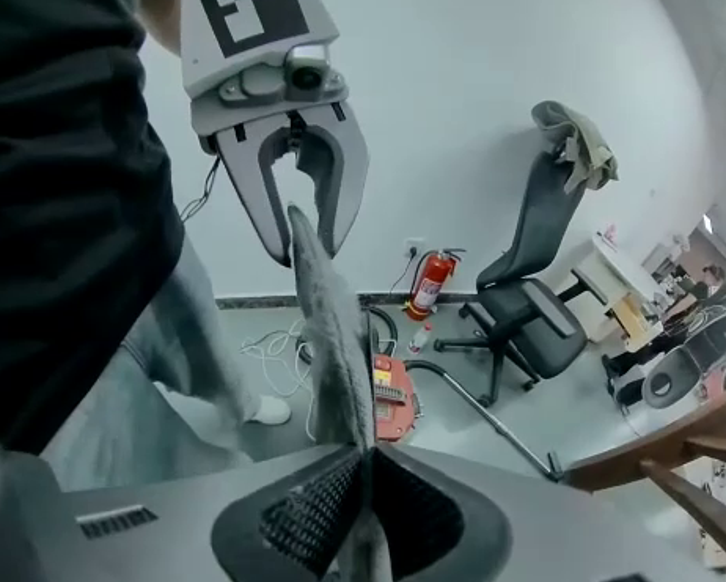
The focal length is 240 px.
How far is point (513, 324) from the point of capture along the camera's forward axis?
0.841 meters

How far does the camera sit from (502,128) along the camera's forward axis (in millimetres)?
809

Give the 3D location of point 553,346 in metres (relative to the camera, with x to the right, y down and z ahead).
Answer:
(0.803, 0.212, 0.812)

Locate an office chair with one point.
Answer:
[528, 315]

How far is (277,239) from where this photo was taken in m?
0.153

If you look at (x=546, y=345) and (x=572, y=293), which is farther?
(x=572, y=293)

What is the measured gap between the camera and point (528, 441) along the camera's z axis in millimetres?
957

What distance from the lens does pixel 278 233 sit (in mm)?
153

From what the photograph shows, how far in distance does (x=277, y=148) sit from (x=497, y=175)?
1127mm

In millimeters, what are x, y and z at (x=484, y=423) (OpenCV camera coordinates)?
(625, 664, 1007)

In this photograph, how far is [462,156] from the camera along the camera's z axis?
0.890m

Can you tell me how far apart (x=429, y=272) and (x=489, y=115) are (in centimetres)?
75.7

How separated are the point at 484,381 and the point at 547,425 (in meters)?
0.500

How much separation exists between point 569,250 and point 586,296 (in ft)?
1.267

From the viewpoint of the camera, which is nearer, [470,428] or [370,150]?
[370,150]

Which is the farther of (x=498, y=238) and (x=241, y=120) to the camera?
(x=498, y=238)

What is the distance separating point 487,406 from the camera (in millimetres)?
1035

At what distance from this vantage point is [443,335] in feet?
4.483
